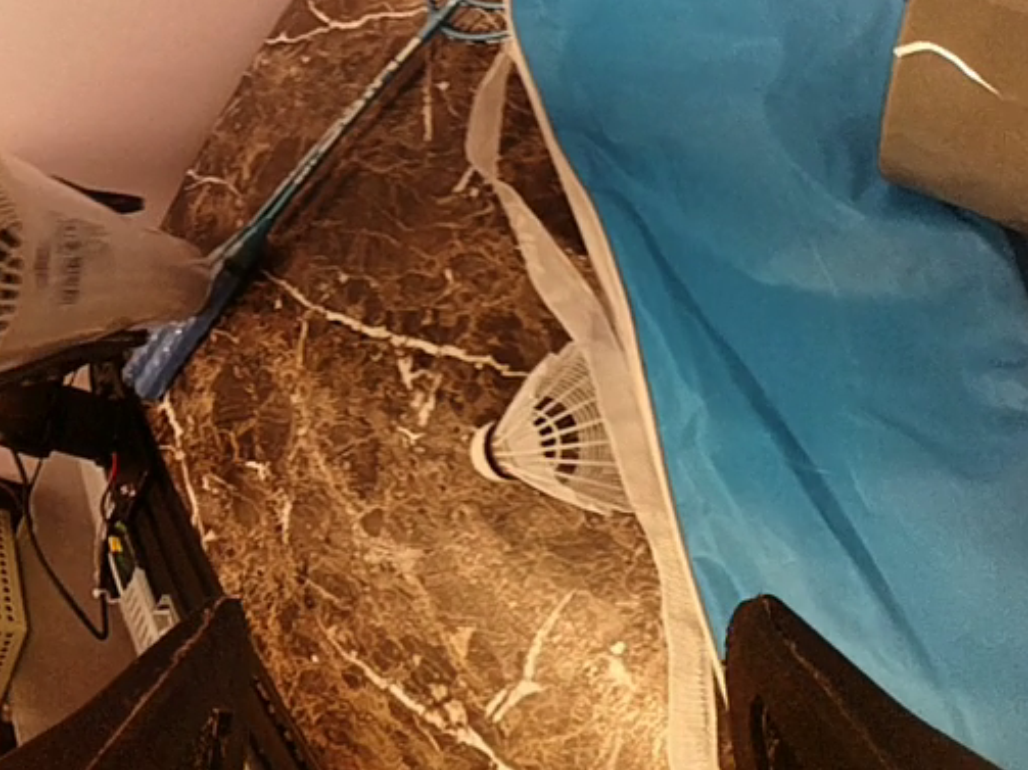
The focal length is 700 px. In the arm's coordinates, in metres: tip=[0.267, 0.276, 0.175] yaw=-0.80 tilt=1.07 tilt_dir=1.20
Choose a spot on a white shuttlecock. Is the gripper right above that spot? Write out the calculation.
White shuttlecock: pixel (548, 446)
Spot straight below the gripper: (782, 608)
Error right in the picture ≈ -0.068 m
Error up in the picture ≈ 0.065 m
Picture right, in the arm's axes = (cos(yaw), sin(yaw)) = (cos(-0.80), sin(-0.80)) = (0.697, -0.717)
Picture up, in the arm's axes = (-sin(yaw), cos(yaw)) = (0.717, 0.697)
Move = error right · picture right + error up · picture up = -0.068 · (0.697, -0.717) + 0.065 · (0.717, 0.697) = (-0.001, 0.094) m
Goal = tip + move = (0.267, 0.276) + (-0.001, 0.094) = (0.266, 0.370) m
Distance to move = √((-0.001)² + 0.094²) = 0.094 m
Lined up (within 0.02 m)? 0.094 ≥ 0.02, so no
